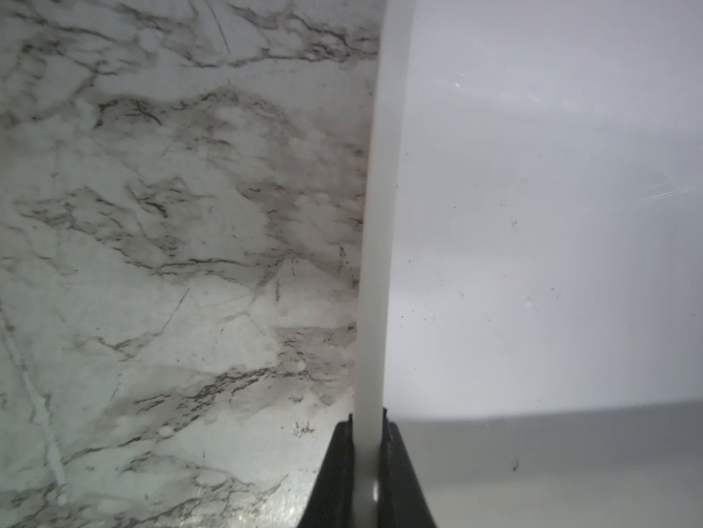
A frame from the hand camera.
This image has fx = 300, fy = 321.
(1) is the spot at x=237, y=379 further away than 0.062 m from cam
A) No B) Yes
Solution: B) Yes
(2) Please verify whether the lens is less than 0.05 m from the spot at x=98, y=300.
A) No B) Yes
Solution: A) No
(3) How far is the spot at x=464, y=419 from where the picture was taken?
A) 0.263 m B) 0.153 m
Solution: B) 0.153 m
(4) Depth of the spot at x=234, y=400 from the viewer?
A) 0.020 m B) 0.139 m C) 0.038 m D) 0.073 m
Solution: B) 0.139 m
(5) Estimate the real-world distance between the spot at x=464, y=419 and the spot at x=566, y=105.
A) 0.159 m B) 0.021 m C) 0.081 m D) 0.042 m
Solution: A) 0.159 m
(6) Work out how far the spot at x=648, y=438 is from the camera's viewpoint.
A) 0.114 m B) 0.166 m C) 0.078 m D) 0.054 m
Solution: B) 0.166 m
